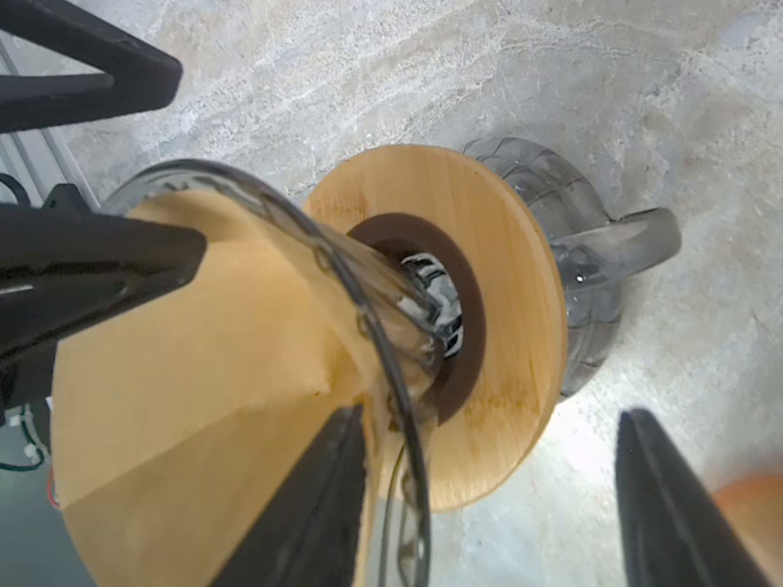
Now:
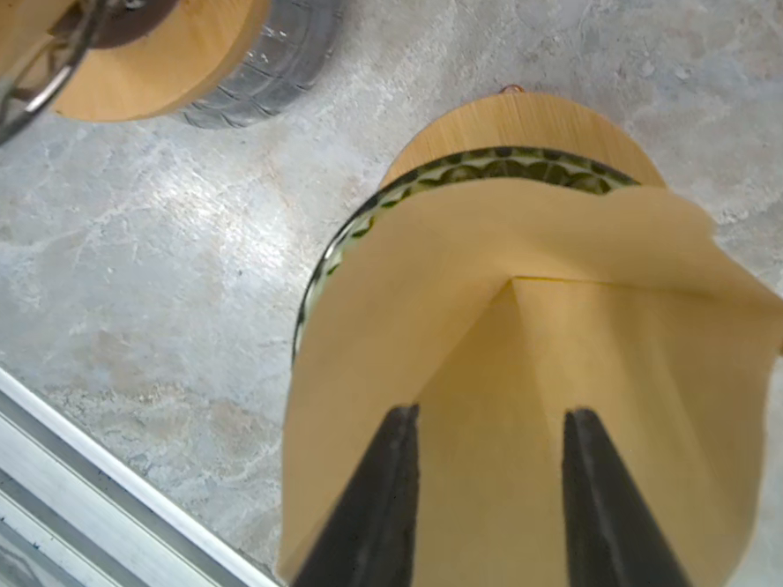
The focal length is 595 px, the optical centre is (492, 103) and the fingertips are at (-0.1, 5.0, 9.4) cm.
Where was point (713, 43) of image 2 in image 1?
out of view
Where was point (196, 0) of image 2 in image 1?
[477, 412]
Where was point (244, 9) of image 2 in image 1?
[526, 439]
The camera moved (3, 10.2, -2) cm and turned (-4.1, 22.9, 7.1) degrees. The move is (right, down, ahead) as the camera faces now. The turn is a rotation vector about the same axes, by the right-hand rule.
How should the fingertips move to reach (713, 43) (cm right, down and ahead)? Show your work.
In image 1: out of view, so can't triangulate
Estimated depth ≈ 27.9 cm
Right of the camera ≈ 10.4 cm
Down from the camera ≈ -2.6 cm
Offset = (right, down, depth) - fingertips = (10.4, -2.6, 27.9) - (-0.1, 5.0, 9.4) = (10.5, -7.6, 18.5) cm
Would closing now pinch that exact spot? no
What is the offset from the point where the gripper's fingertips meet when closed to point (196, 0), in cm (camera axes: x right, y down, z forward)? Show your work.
In image 1: (477, 412)
Lens distortion: small
With the camera's turn undone = (477, 412) rotated by (4.1, -22.9, -7.1) degrees = (268, 396)
Parallax in y = 396 - 0 = 396 px
Pixels from centre = 396 - 103 = 293 px
Depth = (focal length * move down - pixels from centre * move ahead) / parallax = (595 * 10.2 - 293 * (-2)) / 396 = (6069 - (-586)) / 396 = 6655 / 396 = 16.8 cm
Right of the camera ≈ -8.3 cm
Down from the camera ≈ -2.7 cm
Offset = (right, down, depth) - fingertips = (-8.3, -2.7, 16.8) - (-0.1, 5.0, 9.4) = (-8.2, -7.7, 7.4) cm
Would closing now pinch that exact spot? no
